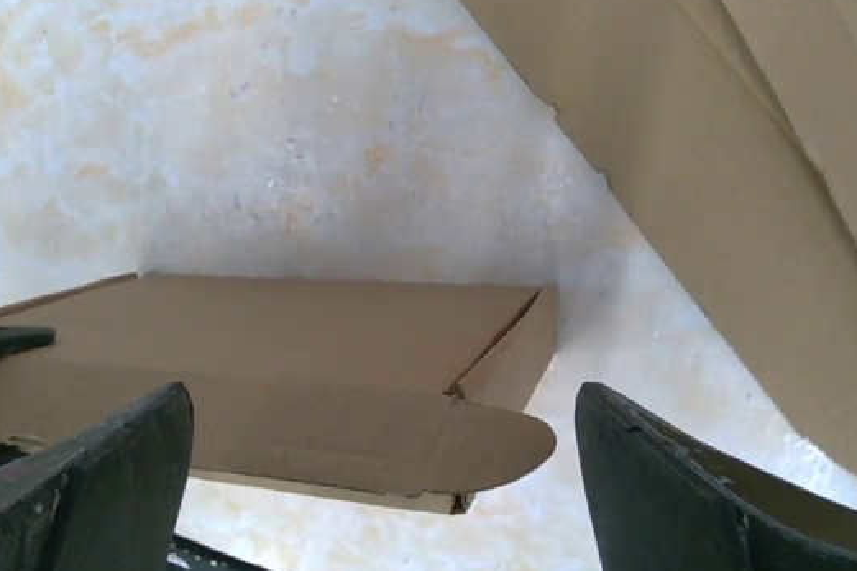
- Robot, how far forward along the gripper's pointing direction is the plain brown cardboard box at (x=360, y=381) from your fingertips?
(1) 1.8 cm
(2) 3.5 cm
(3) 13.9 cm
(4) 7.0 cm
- 1
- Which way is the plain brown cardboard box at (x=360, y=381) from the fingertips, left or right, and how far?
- 0.6 cm left
